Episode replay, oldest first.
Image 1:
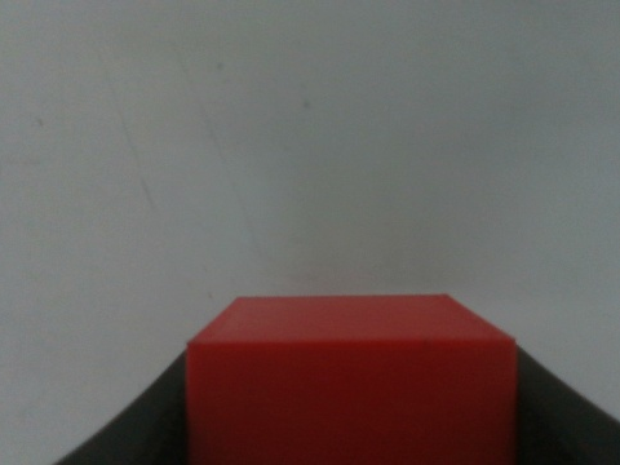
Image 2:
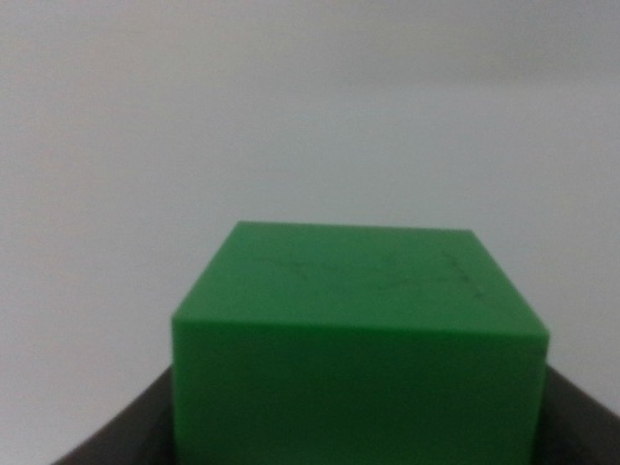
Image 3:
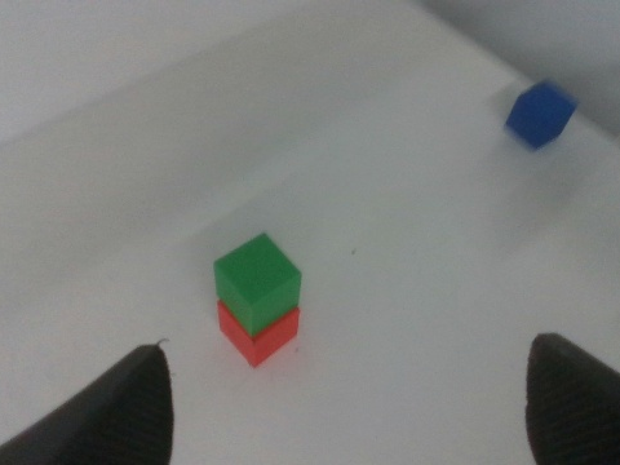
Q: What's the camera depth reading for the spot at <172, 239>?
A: About 23.8 inches
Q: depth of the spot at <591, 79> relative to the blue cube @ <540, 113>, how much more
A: About 7.0 inches
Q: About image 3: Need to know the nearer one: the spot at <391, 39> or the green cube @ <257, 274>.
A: The green cube @ <257, 274>
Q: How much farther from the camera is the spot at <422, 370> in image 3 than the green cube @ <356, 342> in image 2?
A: 17.2 inches
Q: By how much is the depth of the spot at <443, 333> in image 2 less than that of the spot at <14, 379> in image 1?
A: 3.5 inches
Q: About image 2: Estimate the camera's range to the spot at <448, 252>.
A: About 5.7 inches
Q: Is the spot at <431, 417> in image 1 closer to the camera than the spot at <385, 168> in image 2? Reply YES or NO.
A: YES
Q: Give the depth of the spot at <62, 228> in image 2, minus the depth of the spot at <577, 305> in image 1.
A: 1.3 inches
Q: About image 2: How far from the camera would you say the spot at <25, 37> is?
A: About 8.2 inches
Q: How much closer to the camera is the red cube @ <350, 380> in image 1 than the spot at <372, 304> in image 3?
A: 18.2 inches
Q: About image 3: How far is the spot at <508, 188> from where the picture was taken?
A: About 25.8 inches
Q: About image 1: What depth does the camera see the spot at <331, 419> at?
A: About 3.9 inches
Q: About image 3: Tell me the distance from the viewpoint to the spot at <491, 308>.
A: About 22.2 inches
